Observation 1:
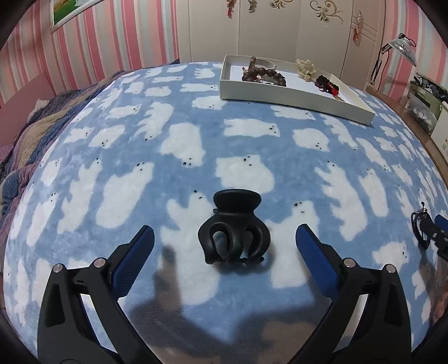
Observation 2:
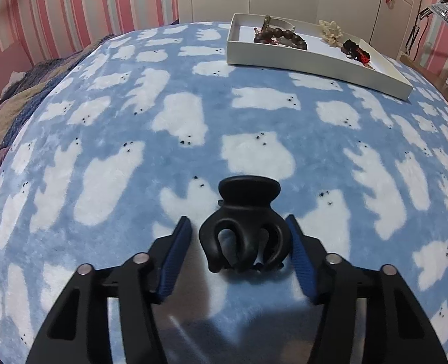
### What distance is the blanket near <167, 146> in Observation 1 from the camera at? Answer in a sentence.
The blanket near <167, 146> in Observation 1 sits about 0.196 m away.

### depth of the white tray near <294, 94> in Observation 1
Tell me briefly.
About 0.251 m from the camera.

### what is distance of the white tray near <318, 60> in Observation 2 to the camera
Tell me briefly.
Around 0.217 m.

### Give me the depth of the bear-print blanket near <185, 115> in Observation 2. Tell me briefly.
Around 0.184 m.

